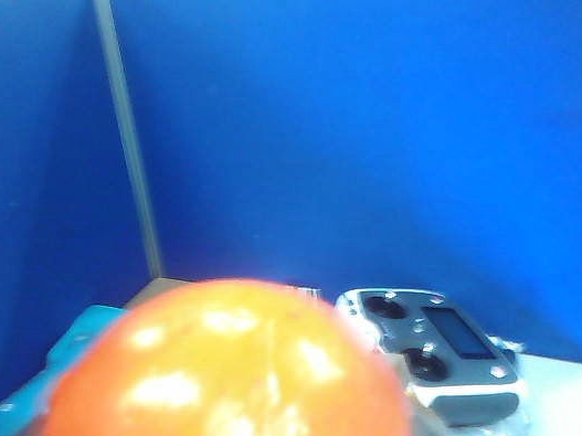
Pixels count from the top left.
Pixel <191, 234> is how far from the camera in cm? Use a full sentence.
The estimated depth of pixel <191, 234> from the camera is 71.0 centimetres.
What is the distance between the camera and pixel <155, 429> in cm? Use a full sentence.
Looking through the camera, pixel <155, 429> is about 7.4 centimetres away.
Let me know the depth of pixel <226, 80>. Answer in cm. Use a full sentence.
The camera's distance to pixel <226, 80> comes out to 59.0 centimetres.
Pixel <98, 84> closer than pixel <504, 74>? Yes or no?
no
